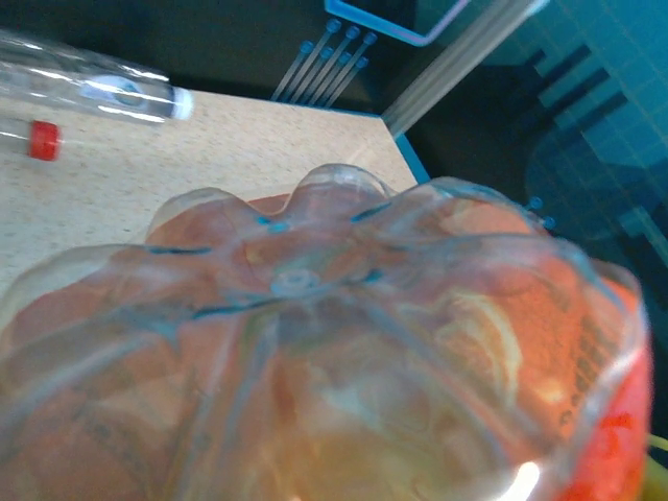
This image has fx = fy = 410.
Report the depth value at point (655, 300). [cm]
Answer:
54.8cm
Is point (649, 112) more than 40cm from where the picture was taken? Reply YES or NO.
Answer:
YES
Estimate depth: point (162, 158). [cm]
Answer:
41.7cm
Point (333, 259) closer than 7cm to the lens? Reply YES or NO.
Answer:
NO
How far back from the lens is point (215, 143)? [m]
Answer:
0.471m
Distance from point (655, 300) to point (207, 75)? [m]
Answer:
0.662m
